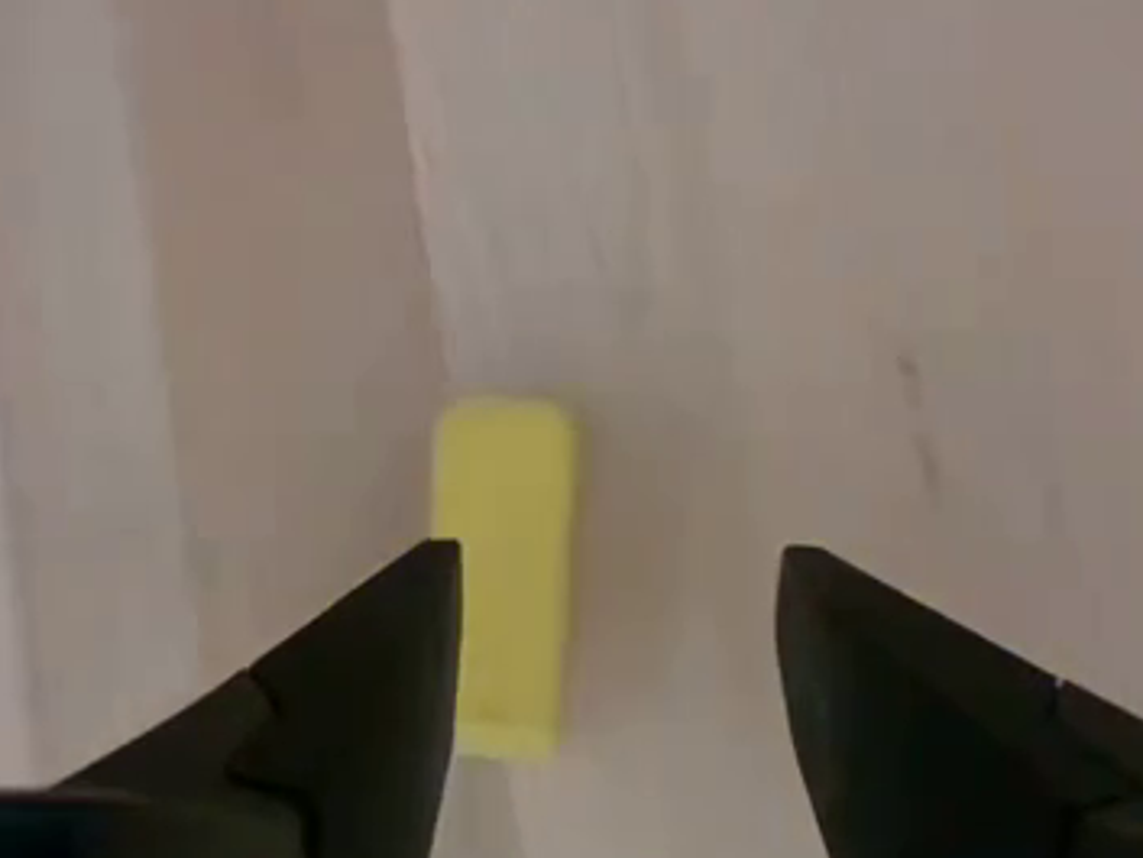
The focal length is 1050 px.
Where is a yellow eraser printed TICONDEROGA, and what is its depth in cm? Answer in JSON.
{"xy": [503, 438], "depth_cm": 15.9}
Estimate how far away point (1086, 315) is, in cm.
16.2
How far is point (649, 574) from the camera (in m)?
0.170
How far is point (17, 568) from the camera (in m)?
0.184
